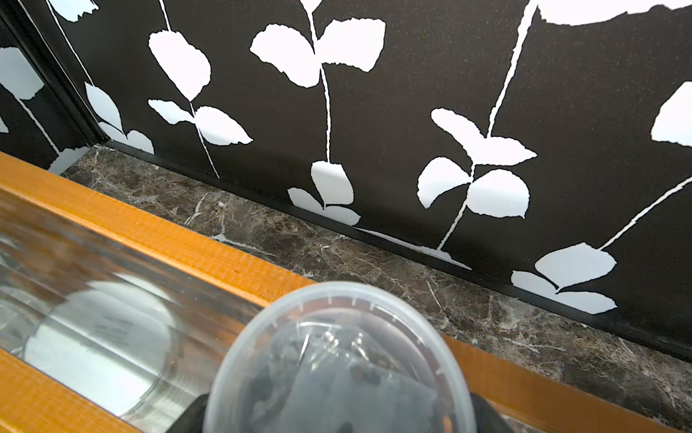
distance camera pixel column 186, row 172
I'd say 61.7 cm.
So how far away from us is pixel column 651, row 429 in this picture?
Looks like 13.5 cm.
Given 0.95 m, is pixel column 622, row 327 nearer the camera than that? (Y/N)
Y
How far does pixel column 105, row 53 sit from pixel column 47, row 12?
The distance is about 9.4 cm.
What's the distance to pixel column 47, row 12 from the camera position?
Roughly 47.6 cm from the viewpoint.
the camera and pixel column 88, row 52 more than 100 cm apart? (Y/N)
N
